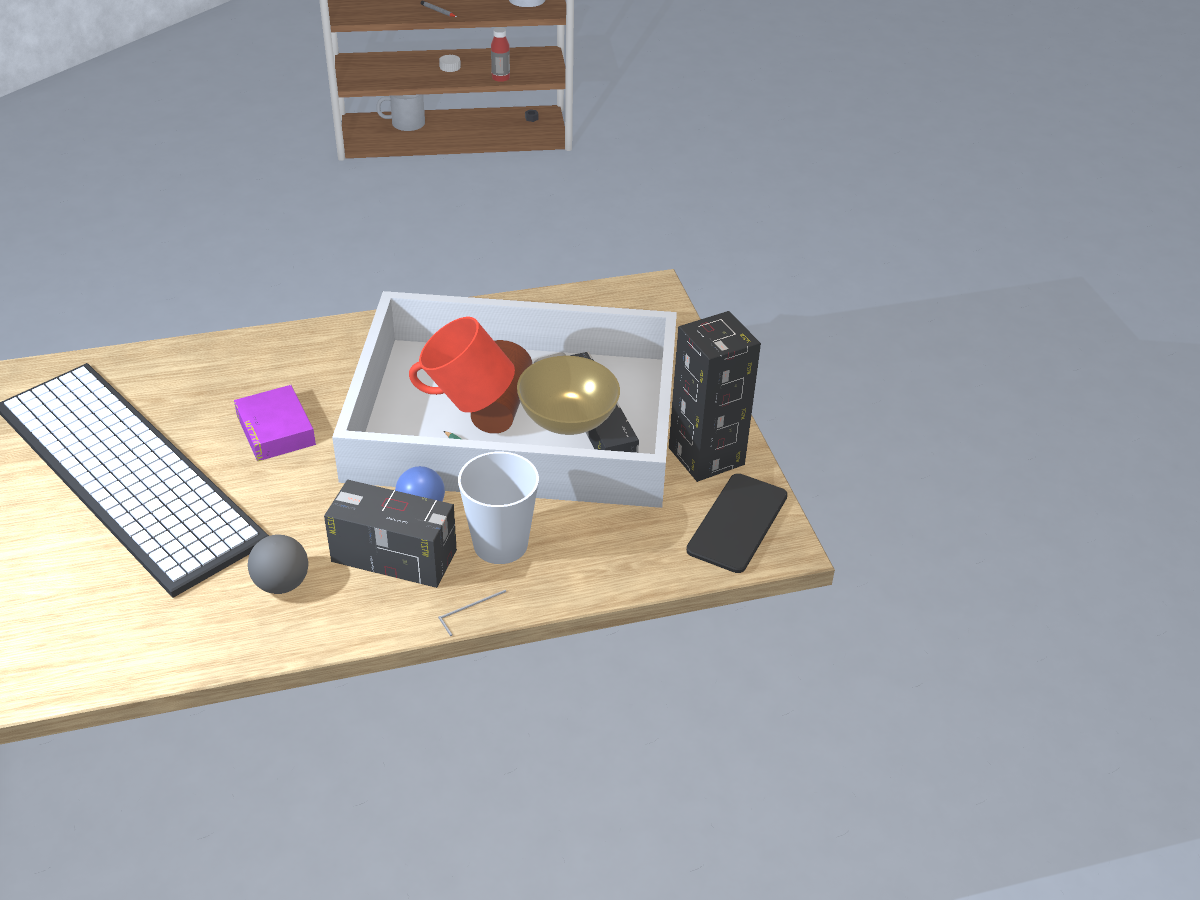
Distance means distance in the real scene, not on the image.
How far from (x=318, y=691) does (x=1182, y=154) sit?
103.87 inches

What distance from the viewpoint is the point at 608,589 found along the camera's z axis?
61.62 inches

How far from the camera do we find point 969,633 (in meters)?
2.315

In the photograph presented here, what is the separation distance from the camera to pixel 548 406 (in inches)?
68.17

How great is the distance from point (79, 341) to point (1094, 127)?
2599mm

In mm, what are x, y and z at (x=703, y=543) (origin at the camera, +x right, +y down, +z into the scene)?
(122, 110, 1612)

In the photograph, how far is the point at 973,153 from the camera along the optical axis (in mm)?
3507

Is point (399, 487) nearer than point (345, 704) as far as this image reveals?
Yes

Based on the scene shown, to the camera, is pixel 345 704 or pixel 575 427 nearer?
pixel 575 427

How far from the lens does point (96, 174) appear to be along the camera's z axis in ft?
10.905

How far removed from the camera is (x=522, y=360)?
69.59 inches

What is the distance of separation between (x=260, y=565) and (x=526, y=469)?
1.033ft

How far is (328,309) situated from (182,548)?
1435 millimetres

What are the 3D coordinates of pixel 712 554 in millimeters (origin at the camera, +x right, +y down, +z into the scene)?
(132, 122, 1599)

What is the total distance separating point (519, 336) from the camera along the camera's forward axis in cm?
187.0

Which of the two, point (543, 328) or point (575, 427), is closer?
point (575, 427)

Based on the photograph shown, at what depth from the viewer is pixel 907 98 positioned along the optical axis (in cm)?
371.7
